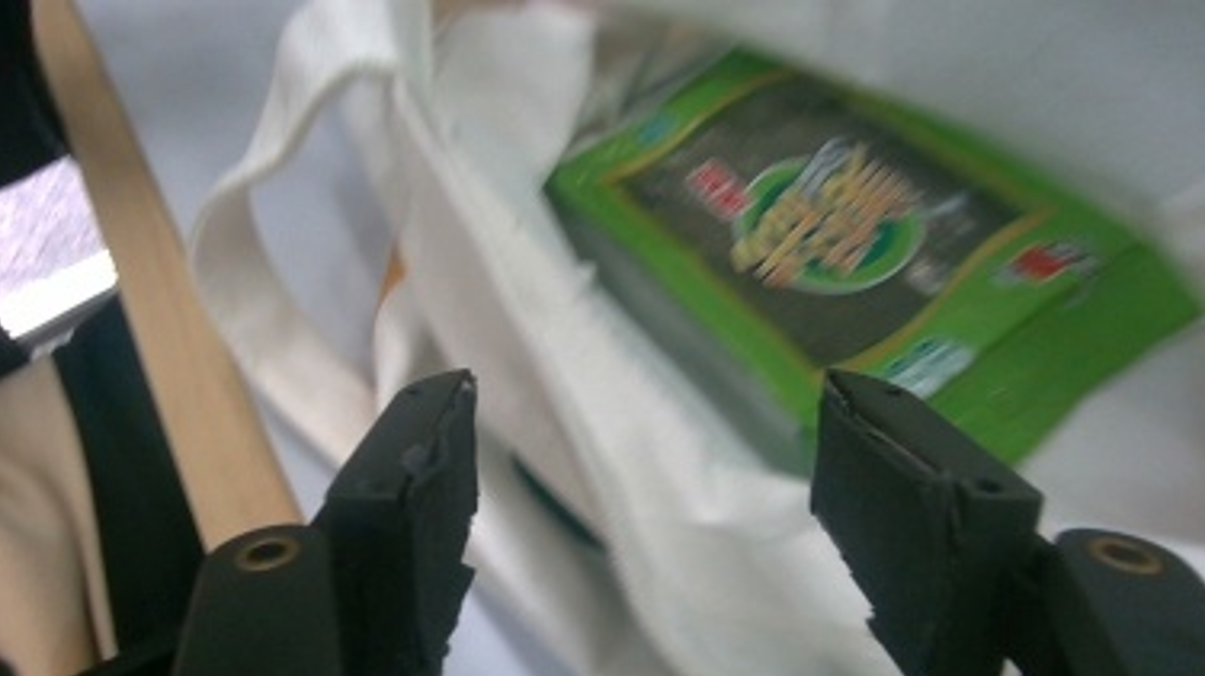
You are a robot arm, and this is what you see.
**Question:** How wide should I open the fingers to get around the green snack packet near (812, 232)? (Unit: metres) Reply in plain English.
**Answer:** The physical width of the green snack packet near (812, 232) comes out to 0.149 metres.

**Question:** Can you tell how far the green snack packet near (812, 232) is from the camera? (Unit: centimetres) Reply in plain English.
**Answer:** The green snack packet near (812, 232) appears at a camera distance of 19.6 centimetres.

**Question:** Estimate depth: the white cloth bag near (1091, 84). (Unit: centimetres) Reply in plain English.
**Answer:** The white cloth bag near (1091, 84) appears at a camera distance of 18.0 centimetres.

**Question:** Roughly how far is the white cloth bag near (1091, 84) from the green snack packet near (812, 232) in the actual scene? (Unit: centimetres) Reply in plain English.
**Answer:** The vector from the white cloth bag near (1091, 84) to the green snack packet near (812, 232) has a length of 7.8 centimetres.

